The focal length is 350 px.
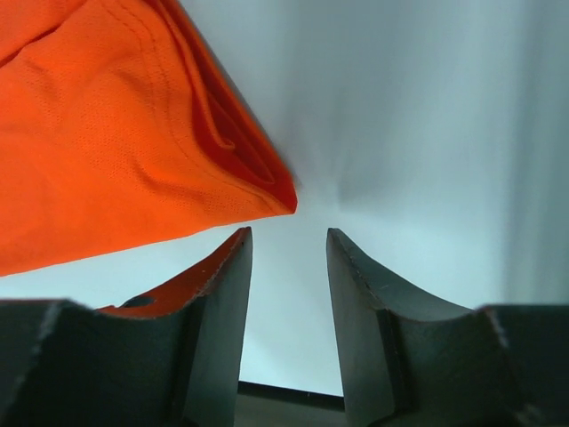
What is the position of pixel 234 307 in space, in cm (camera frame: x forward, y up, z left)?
(11.1, -2.8, 1.8)

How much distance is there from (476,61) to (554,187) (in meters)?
0.06

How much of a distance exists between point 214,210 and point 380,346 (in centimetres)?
13.6

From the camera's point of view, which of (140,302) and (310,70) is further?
(310,70)

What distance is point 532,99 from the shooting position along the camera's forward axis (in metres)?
0.12

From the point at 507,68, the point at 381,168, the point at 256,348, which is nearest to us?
the point at 507,68

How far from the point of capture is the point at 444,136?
13.9cm

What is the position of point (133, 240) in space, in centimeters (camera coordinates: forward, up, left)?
(23.4, -1.5, 10.8)

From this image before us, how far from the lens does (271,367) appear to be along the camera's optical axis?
29.7 centimetres

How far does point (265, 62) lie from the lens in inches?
5.63

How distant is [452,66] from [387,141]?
0.04m

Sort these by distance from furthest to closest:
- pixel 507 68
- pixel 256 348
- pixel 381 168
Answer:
1. pixel 256 348
2. pixel 381 168
3. pixel 507 68

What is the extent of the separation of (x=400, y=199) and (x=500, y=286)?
0.239 feet

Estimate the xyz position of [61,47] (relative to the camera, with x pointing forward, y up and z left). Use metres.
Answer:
(0.142, 0.073, 0.097)

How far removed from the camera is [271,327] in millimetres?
260

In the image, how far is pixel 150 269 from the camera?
0.863 feet

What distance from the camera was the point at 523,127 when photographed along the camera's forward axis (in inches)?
5.06

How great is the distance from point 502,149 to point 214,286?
4.87 inches

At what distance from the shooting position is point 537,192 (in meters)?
0.14

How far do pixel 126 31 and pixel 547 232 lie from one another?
199 millimetres

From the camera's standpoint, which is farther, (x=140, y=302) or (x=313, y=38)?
(x=313, y=38)

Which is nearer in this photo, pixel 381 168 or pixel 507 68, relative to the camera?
pixel 507 68

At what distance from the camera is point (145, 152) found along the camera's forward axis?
16.4 cm
